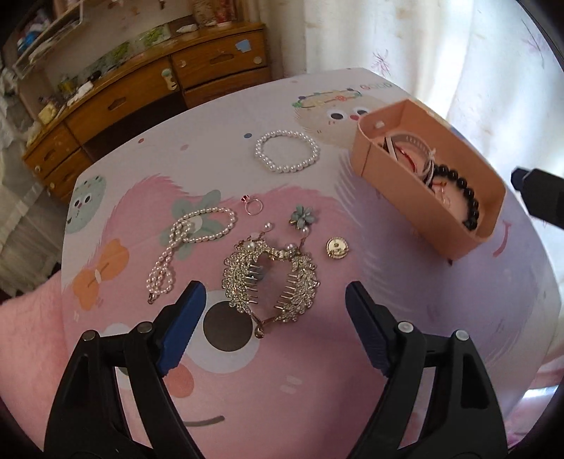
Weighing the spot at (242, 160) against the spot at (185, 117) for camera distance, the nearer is the spot at (242, 160).
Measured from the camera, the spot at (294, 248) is 0.18 m away.
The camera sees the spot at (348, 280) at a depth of 0.17 m.
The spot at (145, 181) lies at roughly 0.25 m from the camera.
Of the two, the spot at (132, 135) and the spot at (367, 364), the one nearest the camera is the spot at (367, 364).
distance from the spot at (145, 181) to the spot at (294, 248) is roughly 0.22 m
